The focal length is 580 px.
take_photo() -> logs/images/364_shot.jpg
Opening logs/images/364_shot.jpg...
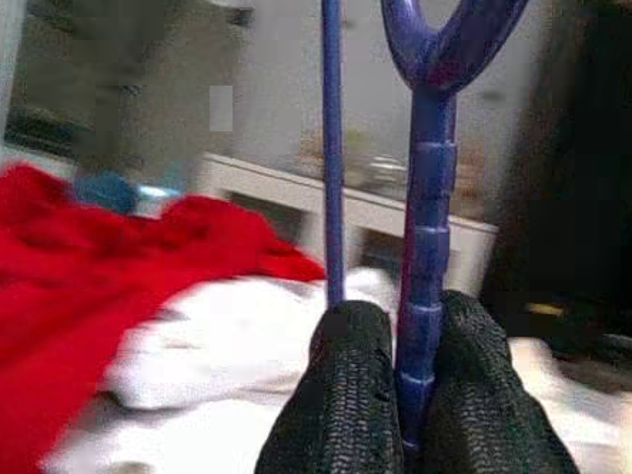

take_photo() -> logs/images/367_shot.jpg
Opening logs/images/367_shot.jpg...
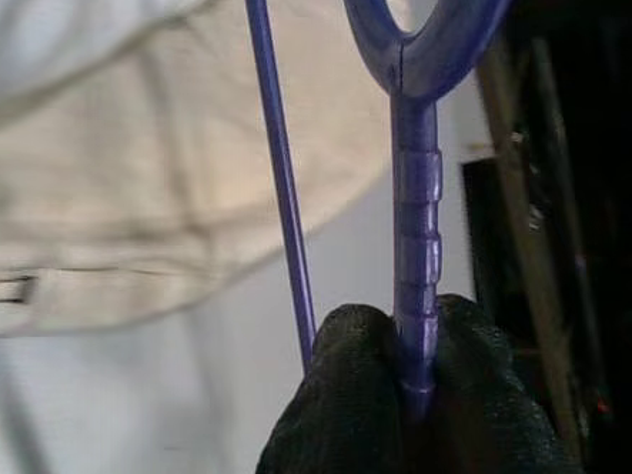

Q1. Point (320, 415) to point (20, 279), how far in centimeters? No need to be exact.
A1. 12 cm

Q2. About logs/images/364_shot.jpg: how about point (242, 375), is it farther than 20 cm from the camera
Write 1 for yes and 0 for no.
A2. 1

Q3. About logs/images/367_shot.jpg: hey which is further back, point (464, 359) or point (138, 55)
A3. point (138, 55)

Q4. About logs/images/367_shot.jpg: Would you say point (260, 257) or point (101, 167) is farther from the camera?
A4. point (260, 257)

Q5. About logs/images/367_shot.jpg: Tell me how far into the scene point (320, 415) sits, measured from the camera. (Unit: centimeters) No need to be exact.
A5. 7 cm

